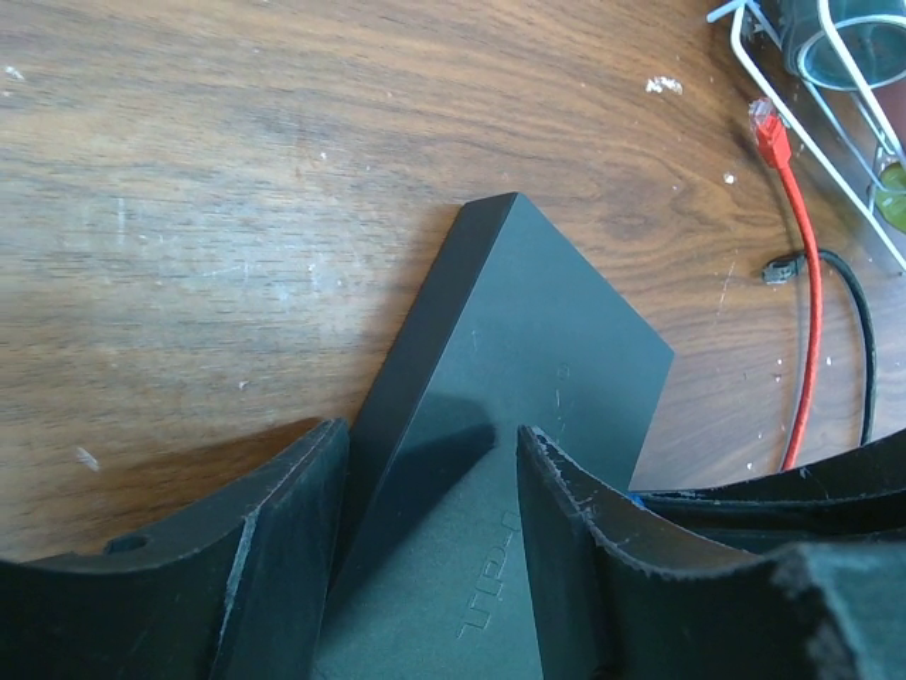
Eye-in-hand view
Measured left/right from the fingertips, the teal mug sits 173 mm right.
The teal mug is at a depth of 219 mm.
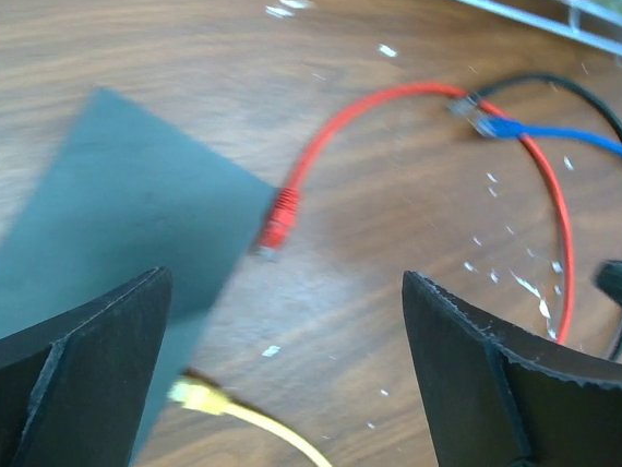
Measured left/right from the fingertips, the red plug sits 8 mm left.
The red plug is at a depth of 240 mm.
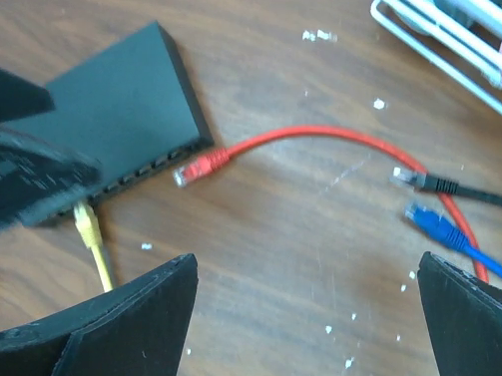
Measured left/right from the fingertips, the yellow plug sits 167 mm left.
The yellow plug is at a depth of 296 mm.
